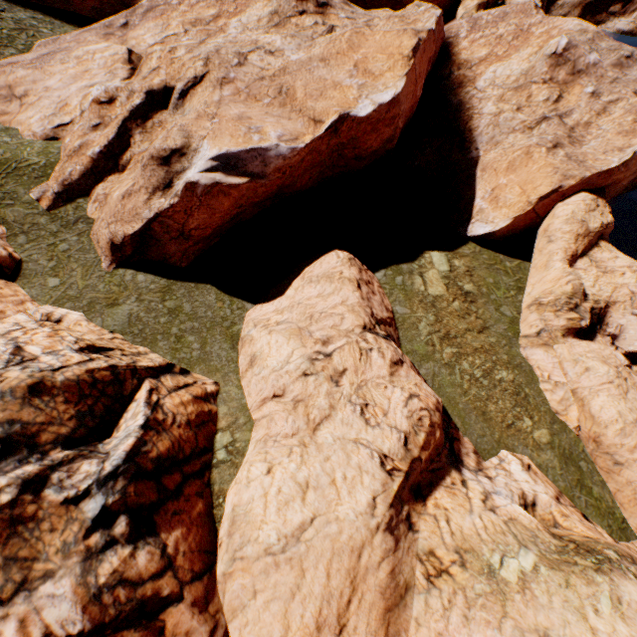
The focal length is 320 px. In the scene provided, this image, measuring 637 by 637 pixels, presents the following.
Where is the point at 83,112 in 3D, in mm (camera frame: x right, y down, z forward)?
(-18650, -16284, 25234)

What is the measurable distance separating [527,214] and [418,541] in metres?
24.2

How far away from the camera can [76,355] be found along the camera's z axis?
13227 millimetres

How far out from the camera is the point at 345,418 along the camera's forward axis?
569 inches

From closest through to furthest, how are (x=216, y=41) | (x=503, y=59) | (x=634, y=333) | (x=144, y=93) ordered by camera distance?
(x=634, y=333) < (x=144, y=93) < (x=216, y=41) < (x=503, y=59)

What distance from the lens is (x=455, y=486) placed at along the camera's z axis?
14.1 m

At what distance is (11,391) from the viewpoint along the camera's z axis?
10828 mm

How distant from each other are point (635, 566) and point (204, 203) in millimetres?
24968

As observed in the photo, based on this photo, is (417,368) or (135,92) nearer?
(417,368)

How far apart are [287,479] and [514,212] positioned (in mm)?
25455

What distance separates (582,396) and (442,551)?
12.7 m

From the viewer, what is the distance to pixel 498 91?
32312mm

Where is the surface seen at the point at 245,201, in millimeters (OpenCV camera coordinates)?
(-4845, -7745, 21094)

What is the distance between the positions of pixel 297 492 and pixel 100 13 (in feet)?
204

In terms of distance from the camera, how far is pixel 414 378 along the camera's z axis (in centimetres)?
1605

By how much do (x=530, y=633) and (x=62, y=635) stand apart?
1421cm

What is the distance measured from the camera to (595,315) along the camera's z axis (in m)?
20.7

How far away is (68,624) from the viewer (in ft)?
28.7

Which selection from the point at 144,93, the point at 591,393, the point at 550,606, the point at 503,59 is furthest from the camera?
the point at 503,59

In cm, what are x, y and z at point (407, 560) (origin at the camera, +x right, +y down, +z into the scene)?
(351, 955, 1255)

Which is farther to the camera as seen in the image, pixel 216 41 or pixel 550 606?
pixel 216 41

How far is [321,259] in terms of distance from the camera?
2184 cm
